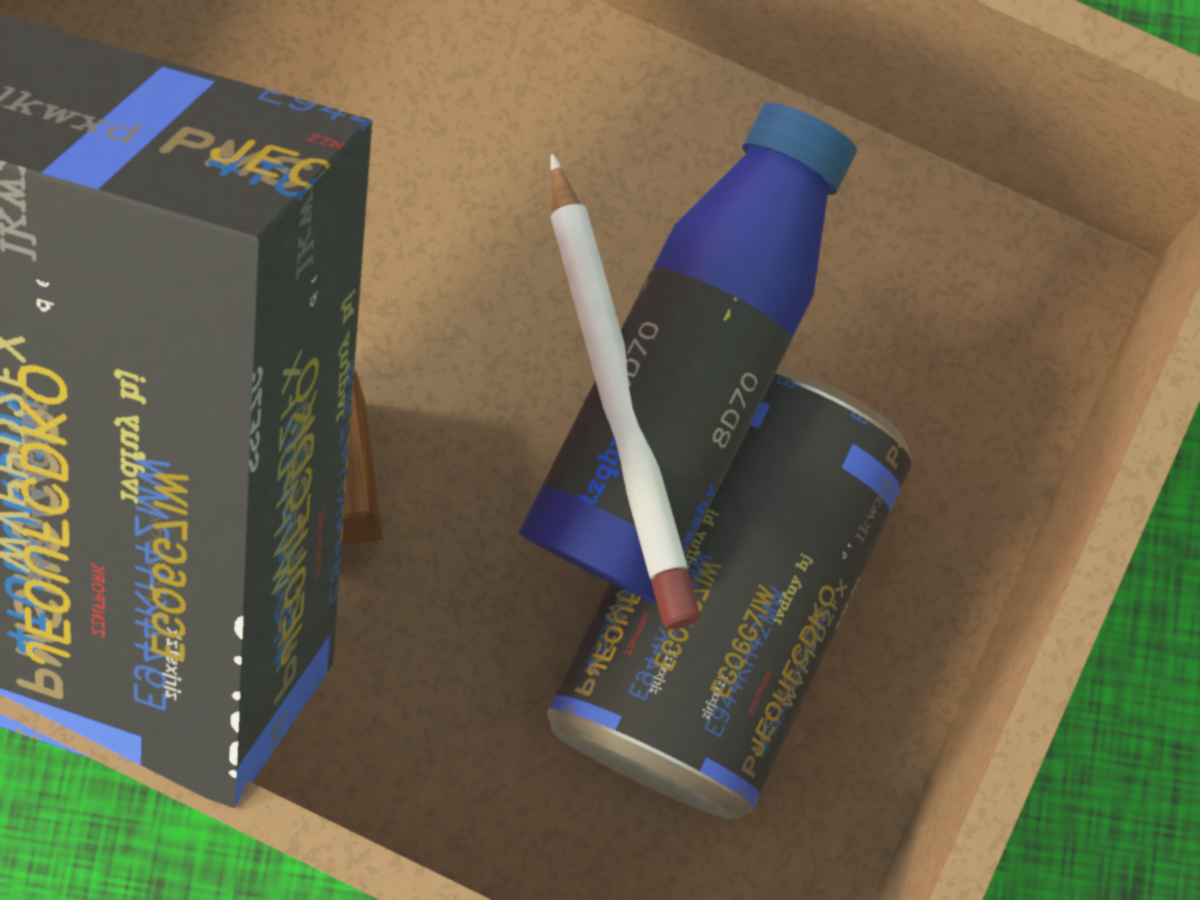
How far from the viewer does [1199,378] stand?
638mm

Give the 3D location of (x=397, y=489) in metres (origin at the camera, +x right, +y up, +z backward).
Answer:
(-0.063, -0.012, -0.746)

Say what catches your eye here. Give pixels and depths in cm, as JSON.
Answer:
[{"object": "bottle", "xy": [700, 346], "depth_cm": 65.2}, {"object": "pen", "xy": [619, 407], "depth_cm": 65.2}]

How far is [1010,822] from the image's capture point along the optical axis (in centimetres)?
61.2

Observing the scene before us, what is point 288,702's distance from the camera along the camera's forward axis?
625 millimetres

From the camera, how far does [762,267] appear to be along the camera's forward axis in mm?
655

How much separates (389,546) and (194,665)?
164 mm

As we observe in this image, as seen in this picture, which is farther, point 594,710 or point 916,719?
point 916,719

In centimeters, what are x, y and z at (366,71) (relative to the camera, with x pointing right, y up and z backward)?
(-7.5, 12.2, -77.5)

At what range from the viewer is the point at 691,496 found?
0.66 m

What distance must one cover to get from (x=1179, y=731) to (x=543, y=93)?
28.4 centimetres

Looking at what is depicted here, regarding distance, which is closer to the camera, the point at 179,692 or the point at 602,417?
the point at 179,692

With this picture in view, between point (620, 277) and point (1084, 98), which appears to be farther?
point (620, 277)

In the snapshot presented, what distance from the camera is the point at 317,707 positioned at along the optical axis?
28.77 inches

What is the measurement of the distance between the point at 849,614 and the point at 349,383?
0.21m

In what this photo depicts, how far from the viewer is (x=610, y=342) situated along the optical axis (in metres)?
0.66

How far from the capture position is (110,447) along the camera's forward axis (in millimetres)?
553

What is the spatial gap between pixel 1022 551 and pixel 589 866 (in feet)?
0.54
